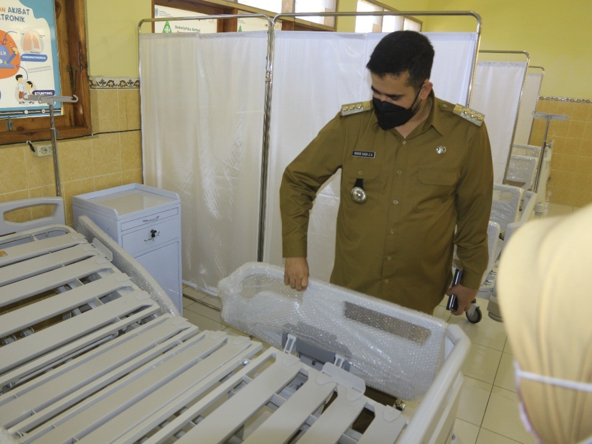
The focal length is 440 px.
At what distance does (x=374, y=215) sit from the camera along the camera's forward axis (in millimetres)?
1731

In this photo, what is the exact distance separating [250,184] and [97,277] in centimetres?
119

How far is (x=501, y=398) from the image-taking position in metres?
2.59

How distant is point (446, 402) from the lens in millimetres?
1037

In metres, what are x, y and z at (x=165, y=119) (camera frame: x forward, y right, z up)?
(3.26, -0.98, 0.77)

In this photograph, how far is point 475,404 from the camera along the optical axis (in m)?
2.53

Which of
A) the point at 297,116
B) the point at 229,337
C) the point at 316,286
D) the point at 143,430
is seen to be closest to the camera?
the point at 143,430

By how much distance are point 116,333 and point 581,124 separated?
7.68 meters

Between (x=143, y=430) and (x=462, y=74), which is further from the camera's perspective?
(x=462, y=74)

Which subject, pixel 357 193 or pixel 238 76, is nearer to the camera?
pixel 357 193

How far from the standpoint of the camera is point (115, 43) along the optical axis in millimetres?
3060

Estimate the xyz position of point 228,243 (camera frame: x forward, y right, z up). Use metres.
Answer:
(3.25, -0.51, -0.16)

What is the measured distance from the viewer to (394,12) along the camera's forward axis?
222 centimetres

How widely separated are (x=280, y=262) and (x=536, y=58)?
6427 mm

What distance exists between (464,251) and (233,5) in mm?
3193

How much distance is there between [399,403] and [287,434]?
1009mm

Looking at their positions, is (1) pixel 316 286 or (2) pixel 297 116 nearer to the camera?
(1) pixel 316 286

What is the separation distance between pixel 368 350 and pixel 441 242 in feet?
1.75

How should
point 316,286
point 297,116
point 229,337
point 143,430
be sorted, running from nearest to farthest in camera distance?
point 143,430 < point 316,286 < point 229,337 < point 297,116

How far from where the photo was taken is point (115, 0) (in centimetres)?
296

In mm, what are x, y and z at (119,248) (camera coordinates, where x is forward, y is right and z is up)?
(2413, -987, -148)

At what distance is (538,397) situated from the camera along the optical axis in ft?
1.35

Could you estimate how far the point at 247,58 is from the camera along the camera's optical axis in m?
2.77
